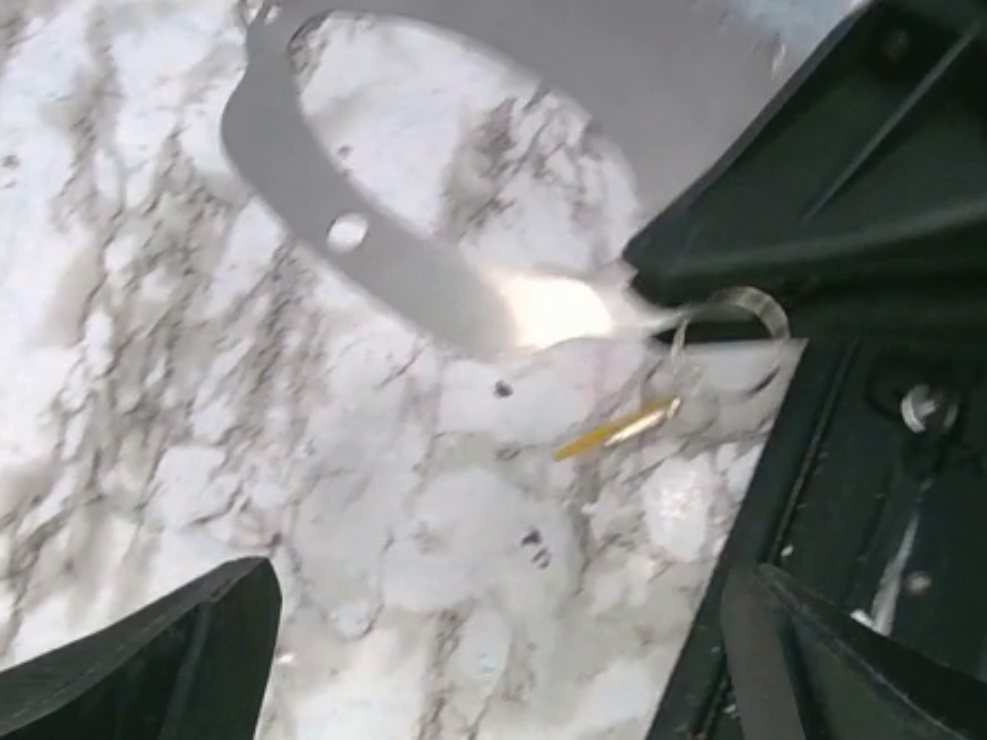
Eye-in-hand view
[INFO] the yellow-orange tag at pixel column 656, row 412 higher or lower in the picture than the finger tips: higher
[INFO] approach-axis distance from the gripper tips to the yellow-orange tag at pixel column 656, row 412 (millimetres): 243
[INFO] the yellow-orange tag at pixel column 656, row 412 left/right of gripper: right
